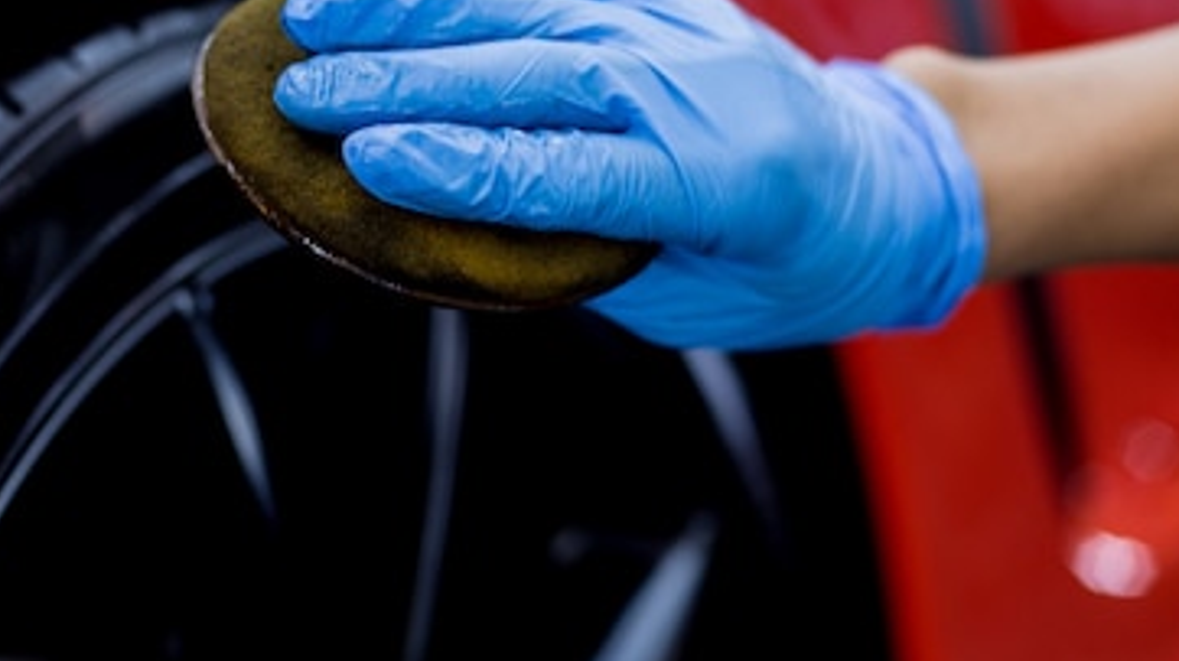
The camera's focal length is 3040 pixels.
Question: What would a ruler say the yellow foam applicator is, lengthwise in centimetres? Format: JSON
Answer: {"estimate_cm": 11.3}

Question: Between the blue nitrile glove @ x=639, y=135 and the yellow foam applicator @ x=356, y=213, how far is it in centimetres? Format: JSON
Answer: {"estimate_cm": 10.4}

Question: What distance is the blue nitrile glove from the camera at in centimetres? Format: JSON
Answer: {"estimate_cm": 85.7}

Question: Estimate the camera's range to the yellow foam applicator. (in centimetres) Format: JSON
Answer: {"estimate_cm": 79.1}

